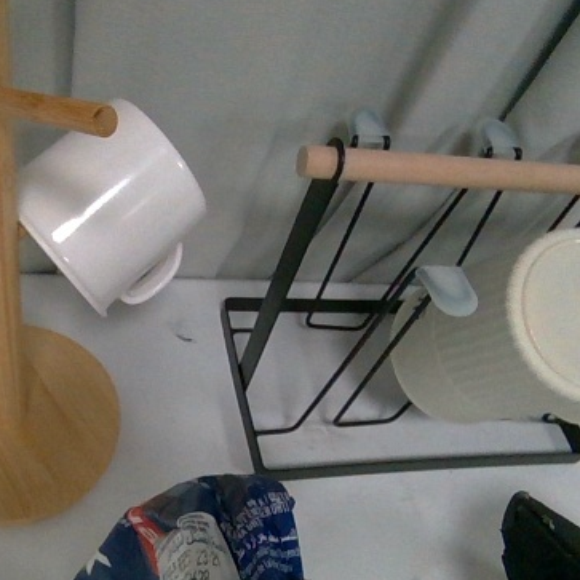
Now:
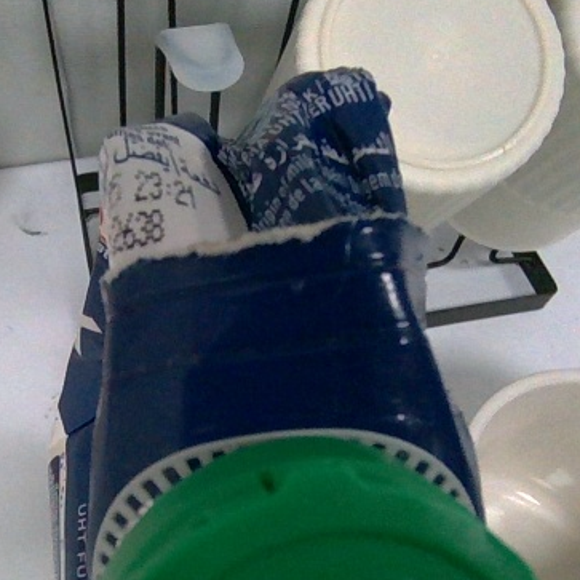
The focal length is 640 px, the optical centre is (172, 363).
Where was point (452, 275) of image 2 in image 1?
[512, 427]
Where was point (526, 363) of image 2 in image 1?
[566, 506]
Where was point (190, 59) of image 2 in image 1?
[444, 292]
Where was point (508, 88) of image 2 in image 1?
out of view
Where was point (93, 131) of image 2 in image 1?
[243, 265]
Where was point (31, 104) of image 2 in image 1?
[210, 241]
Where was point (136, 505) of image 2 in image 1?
moved
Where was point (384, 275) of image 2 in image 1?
moved
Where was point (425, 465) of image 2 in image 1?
on the gripper
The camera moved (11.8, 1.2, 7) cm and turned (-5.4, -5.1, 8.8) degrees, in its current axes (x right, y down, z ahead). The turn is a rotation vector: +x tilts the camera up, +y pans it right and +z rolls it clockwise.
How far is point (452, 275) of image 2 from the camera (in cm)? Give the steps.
Same point in image 1: (512, 427)
Lens distortion: small
With the camera's turn undone = (512, 427) rotated by (5.4, 5.1, -8.8) degrees = (590, 308)
Disparity in x = 590 - 452 = 138 px
Pixels from centre = 590 - 172 = 418 px
Depth = (focal length * move right - pixels from centre * move ahead) / disparity = (640 * 11.8 - 418 * 7) / 138 = (7552 - 2926) / 138 = 4626 / 138 = 33.5 cm
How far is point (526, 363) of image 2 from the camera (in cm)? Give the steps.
Same point in image 1: (566, 506)
Lens distortion: small
With the camera's turn undone = (566, 506) rotated by (5.4, 5.1, -8.8) degrees = (657, 382)
Disparity in x = 657 - 526 = 131 px
Pixels from centre = 657 - 172 = 485 px
Depth = (focal length * move right - pixels from centre * move ahead) / disparity = (640 * 11.8 - 485 * 7) / 131 = (7552 - 3395) / 131 = 4157 / 131 = 31.7 cm
